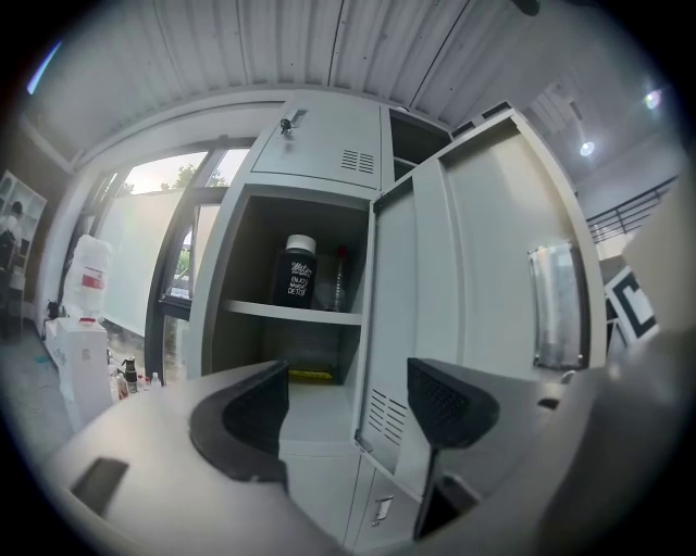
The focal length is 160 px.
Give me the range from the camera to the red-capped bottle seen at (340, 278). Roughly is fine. About 55 cm.
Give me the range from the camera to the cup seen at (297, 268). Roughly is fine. About 31 cm.
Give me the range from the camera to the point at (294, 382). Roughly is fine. About 42 cm.
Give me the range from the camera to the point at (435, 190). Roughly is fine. About 17 cm.
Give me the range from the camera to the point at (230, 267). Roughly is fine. About 25 cm.
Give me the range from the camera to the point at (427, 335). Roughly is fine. About 15 cm.
